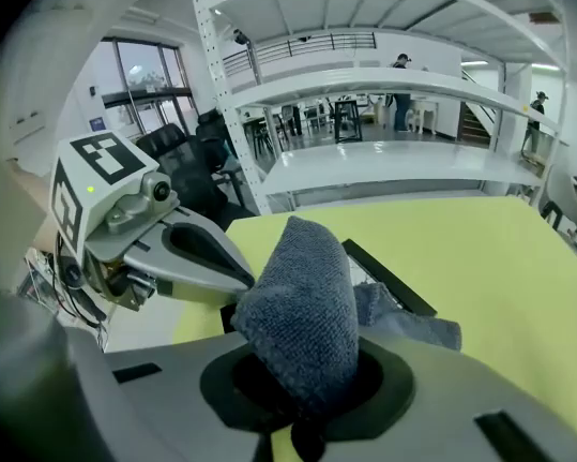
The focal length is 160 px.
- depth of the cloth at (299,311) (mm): 59
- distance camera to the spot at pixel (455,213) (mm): 171
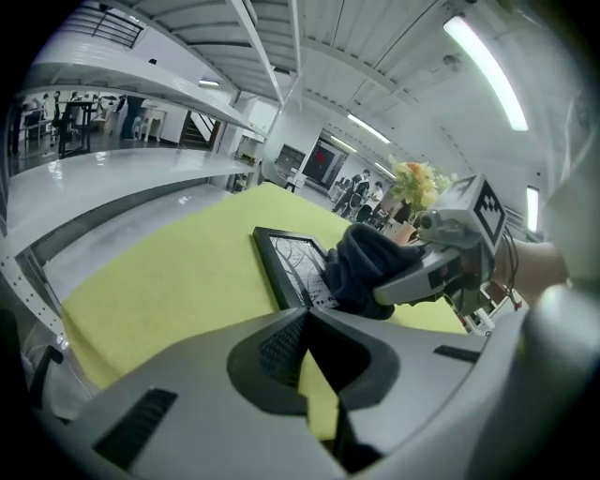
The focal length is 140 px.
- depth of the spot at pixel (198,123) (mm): 3008
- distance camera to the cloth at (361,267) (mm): 128
